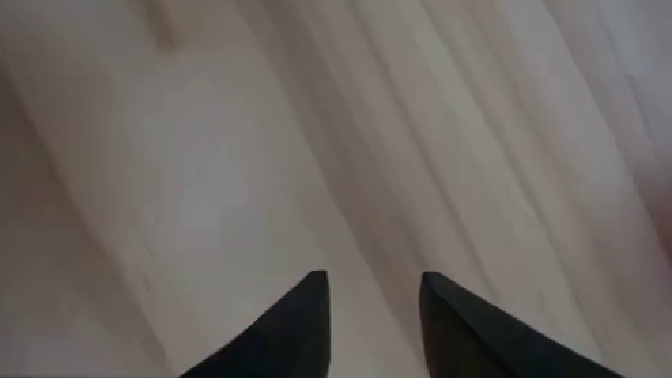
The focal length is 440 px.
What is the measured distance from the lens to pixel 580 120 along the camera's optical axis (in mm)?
231

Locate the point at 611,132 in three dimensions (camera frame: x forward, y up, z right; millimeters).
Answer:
(232, 29, 143)

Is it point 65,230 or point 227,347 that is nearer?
point 227,347

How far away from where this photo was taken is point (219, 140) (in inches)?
8.59

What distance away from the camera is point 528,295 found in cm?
22.7

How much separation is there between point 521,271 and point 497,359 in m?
0.178

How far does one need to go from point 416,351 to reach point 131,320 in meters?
0.144

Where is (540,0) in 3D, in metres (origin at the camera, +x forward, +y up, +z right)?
(0.231, 0.096, 0.105)

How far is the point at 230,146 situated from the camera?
218mm

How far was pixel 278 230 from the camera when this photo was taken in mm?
219

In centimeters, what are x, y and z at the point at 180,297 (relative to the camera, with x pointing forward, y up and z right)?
(21.5, -5.4, -7.7)

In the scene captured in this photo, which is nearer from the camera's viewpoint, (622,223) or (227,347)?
(227,347)

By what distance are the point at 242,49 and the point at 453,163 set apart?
12.0 cm

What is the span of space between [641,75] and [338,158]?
0.541 feet

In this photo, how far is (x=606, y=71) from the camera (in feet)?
0.762

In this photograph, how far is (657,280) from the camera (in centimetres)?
23.1

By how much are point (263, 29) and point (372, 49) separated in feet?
0.180

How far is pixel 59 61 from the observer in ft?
0.702

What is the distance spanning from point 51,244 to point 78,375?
0.067 meters

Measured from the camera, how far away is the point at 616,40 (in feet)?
0.764
